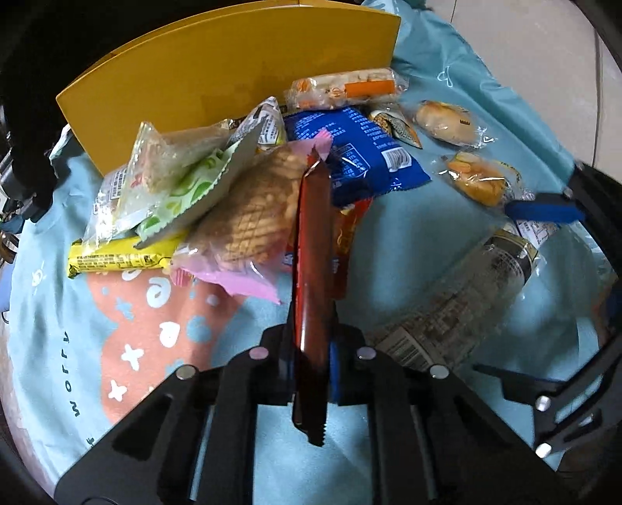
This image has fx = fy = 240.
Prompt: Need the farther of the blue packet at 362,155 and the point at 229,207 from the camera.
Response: the blue packet at 362,155

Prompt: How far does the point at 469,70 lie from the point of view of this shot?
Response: approx. 25.1cm

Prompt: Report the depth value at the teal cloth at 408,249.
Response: approx. 14.9cm

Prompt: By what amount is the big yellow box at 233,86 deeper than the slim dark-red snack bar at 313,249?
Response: approx. 6.6cm

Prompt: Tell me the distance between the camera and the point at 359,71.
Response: approx. 15.1cm

